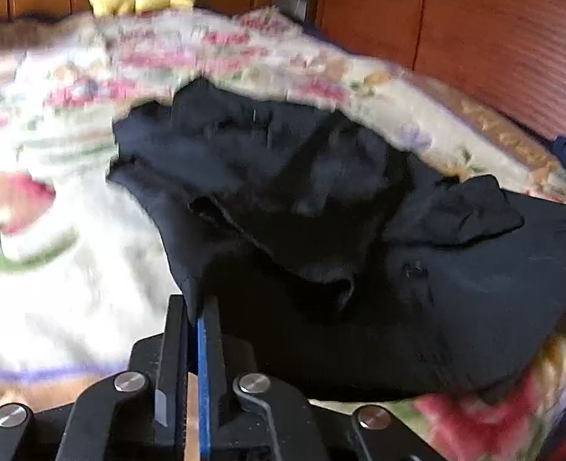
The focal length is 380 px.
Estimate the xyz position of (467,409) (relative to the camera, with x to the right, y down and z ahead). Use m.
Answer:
(0.144, 0.129, 0.240)

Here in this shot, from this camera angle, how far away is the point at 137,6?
136.8cm

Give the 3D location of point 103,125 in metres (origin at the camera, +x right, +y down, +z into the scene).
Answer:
(-0.285, -0.171, 0.554)

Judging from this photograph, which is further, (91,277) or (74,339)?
(91,277)

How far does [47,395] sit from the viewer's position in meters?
0.200

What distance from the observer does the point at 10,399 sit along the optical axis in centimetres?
18.4

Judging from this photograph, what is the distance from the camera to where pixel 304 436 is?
0.066 meters

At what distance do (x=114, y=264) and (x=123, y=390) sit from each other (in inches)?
10.74

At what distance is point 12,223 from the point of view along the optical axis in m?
0.331

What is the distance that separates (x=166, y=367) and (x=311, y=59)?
3.715 ft

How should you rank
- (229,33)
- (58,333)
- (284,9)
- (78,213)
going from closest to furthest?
(58,333) < (78,213) < (229,33) < (284,9)

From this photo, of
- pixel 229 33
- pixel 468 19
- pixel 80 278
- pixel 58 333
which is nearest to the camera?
pixel 58 333

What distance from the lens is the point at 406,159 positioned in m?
0.538

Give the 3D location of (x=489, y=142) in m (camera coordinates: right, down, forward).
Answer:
(0.456, -0.176, 0.729)

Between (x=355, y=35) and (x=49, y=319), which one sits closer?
(x=49, y=319)

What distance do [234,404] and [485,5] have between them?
1321 mm

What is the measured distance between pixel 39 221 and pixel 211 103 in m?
0.347

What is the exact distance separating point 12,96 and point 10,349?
2.265 ft

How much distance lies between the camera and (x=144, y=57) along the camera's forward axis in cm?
96.7

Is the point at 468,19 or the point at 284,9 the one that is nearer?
the point at 468,19

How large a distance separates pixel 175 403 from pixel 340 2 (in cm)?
182.6

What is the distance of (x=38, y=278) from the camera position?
0.284m

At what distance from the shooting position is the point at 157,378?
80 millimetres
